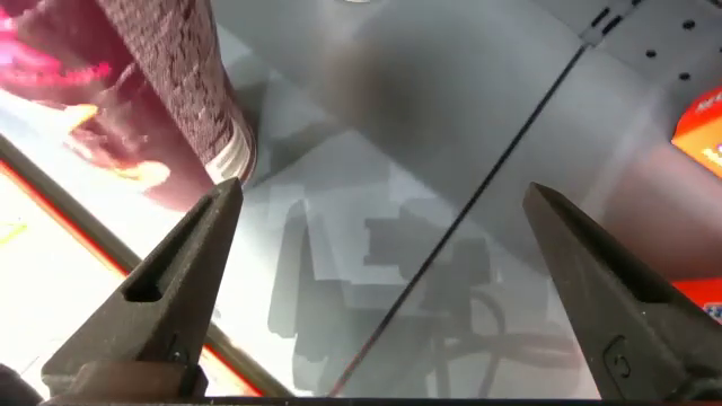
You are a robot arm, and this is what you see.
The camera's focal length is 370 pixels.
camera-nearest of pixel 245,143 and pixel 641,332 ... pixel 641,332
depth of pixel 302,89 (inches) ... 9.1
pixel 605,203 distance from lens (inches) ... 9.3
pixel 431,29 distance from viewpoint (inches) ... 9.9
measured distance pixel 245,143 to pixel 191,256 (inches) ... 4.1
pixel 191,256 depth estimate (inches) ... 3.3
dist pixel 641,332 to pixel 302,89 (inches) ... 8.1
